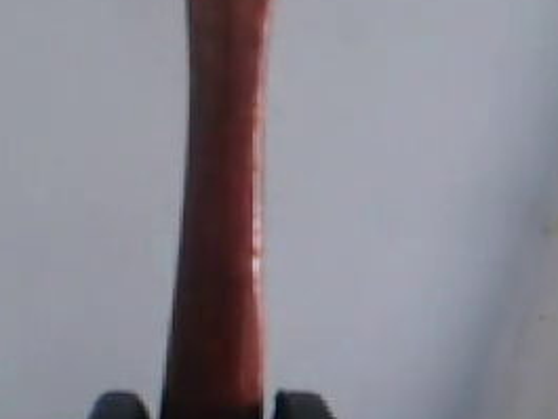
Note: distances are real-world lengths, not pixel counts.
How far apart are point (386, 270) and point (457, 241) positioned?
0.040ft

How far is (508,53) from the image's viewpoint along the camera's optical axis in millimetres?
164

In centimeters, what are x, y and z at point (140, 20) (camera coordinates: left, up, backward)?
(2.1, 2.9, -15.5)

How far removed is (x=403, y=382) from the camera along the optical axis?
0.158 metres

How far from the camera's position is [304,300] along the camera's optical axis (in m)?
0.156

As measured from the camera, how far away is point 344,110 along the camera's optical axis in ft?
0.523

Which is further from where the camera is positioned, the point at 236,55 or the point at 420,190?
the point at 420,190

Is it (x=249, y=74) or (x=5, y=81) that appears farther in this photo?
(x=5, y=81)

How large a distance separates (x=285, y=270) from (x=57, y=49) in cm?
4.8

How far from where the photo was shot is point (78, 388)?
15.0 cm

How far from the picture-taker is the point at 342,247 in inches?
6.22

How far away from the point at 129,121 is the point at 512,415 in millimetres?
72

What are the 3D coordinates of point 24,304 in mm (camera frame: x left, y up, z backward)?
(37, -14, -150)

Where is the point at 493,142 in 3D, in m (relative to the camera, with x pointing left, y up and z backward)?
(-0.033, 0.010, -0.163)

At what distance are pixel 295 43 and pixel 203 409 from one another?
7.4 cm

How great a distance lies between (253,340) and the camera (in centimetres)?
10.4

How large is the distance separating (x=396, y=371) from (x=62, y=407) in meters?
0.050

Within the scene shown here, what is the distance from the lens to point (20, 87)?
152mm

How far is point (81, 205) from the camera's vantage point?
5.98 inches

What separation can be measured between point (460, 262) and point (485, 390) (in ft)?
0.064

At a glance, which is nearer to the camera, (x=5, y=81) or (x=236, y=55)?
(x=236, y=55)
